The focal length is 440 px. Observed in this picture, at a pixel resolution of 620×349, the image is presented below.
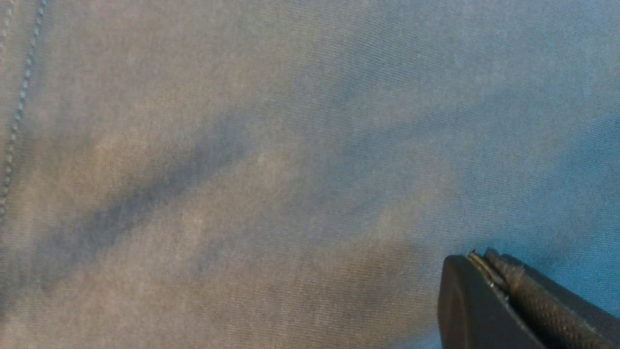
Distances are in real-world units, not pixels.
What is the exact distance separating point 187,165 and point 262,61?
0.037 m

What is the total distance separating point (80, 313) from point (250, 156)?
6.5cm

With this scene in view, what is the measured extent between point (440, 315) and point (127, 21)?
0.380ft

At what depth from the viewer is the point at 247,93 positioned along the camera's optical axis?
0.126 meters

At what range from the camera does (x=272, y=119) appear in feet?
0.419

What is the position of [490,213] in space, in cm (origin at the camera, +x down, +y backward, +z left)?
(1.0, -13.6, -5.6)

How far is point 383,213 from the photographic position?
13.3cm

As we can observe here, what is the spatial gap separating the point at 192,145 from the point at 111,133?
2.2 centimetres

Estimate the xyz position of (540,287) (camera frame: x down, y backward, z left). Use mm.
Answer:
(24, -98, -51)

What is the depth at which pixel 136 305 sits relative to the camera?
12.7 centimetres

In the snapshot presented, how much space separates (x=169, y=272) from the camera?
127mm

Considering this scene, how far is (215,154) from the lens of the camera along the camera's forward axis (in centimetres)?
12.7

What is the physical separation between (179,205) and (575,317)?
0.101m

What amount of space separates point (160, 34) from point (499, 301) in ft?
0.357

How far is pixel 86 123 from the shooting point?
0.392 ft

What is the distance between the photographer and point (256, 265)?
13.0 cm

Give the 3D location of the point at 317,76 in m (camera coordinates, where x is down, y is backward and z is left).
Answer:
(-0.030, -0.128, -0.002)

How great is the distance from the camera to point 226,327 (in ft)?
0.429
